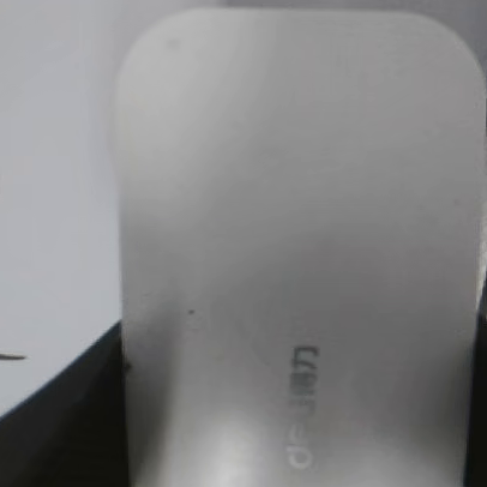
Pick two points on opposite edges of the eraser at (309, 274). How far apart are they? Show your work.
Real size ~ 6.2 cm
Edge pixels: (122, 274), (476, 274)
Size in pixels = 476 - 122 = 354 px
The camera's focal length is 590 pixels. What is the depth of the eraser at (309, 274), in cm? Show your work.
Depth = focal length * real size / size in pixels = 590 * 6.2 / 354 = 10.3 cm
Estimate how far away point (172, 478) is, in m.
0.11
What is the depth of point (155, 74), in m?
0.10
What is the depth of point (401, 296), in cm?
10.3
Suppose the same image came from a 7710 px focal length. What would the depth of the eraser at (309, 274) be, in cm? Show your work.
Depth = focal length * real size / size in pixels = 7710 * 6.2 / 354 = 135.0 cm
